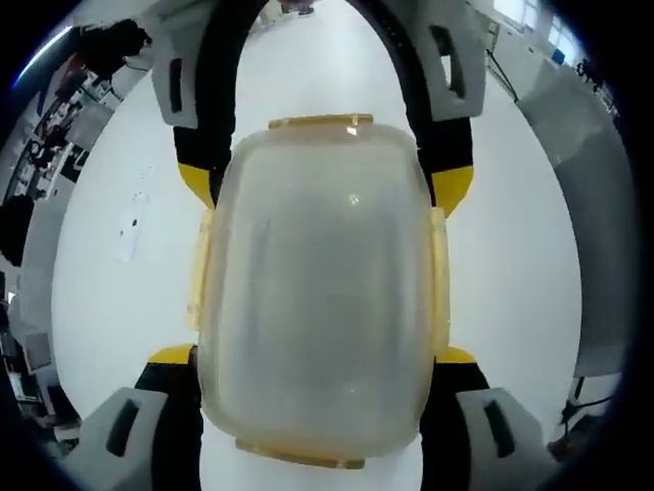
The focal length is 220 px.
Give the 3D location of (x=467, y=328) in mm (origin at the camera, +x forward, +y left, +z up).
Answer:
(127, -109, -62)

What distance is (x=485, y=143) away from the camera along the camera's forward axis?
0.556 feet

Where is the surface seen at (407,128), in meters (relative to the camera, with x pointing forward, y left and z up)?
(0.182, -0.085, 0.119)

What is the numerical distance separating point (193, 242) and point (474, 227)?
9.79 inches

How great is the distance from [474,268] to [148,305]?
305mm

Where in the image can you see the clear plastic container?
(319,292)

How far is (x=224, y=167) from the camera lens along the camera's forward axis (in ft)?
0.335

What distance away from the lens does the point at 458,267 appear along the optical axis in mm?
142

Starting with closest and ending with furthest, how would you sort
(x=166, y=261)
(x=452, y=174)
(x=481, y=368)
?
(x=452, y=174) < (x=481, y=368) < (x=166, y=261)

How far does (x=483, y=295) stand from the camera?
0.433 feet

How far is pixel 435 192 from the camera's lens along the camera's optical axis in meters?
0.089

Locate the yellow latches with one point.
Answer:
[441,276]

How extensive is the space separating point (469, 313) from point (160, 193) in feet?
1.100

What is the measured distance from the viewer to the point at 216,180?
0.348 ft

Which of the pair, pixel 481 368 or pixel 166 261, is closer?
pixel 481 368

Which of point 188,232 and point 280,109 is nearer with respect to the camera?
point 188,232

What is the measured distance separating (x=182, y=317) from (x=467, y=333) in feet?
0.778

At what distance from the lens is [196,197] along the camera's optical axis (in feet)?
0.622

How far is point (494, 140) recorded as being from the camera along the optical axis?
0.170 metres
